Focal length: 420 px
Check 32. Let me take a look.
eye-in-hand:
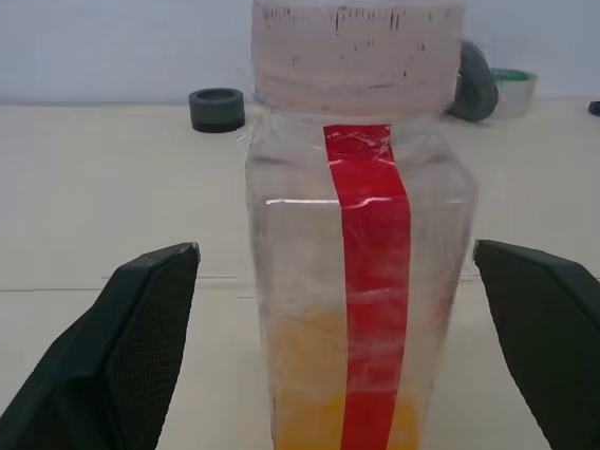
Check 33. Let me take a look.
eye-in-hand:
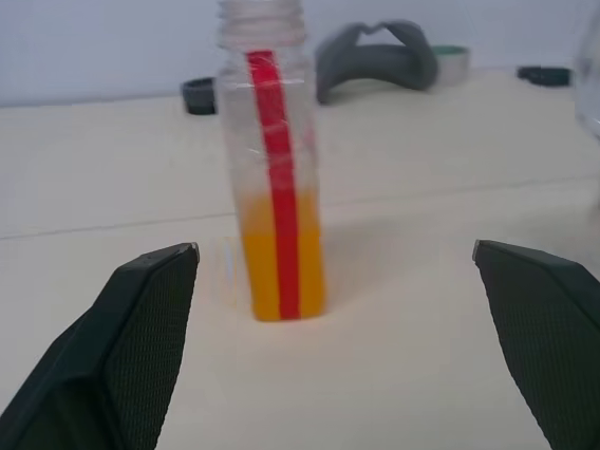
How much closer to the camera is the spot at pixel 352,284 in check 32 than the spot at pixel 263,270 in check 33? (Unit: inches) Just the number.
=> 5.1
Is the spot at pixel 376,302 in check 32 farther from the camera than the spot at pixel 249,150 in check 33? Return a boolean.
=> false
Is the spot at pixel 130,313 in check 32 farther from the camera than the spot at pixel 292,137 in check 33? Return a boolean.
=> false
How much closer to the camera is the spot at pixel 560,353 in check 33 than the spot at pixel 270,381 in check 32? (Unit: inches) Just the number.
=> 1.0
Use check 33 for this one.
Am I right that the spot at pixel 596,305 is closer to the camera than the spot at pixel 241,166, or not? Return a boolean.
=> true
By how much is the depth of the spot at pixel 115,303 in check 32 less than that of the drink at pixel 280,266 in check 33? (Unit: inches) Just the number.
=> 5.6
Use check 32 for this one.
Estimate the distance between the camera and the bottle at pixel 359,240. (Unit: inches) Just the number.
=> 3.0
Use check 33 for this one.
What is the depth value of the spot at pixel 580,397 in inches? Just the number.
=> 2.6
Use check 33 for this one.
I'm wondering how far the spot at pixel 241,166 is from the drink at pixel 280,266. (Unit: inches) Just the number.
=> 2.2
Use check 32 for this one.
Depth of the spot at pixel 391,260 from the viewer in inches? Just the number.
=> 3.1
